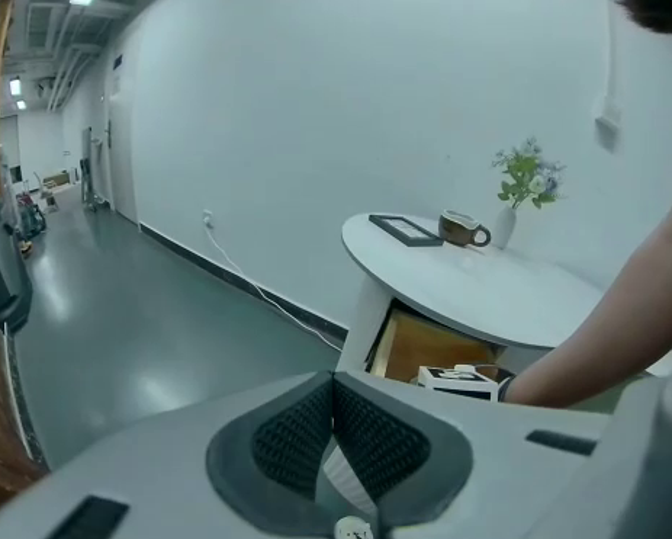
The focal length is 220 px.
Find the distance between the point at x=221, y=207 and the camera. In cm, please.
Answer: About 115.1 cm.
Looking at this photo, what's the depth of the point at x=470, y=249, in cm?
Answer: About 50.6 cm.
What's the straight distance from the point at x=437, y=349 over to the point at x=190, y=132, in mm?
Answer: About 1595 mm.
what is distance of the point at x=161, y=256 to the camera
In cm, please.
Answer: About 146.4 cm.
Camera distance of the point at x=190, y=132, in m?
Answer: About 1.037 m.
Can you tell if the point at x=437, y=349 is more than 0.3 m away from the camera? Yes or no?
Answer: Yes.
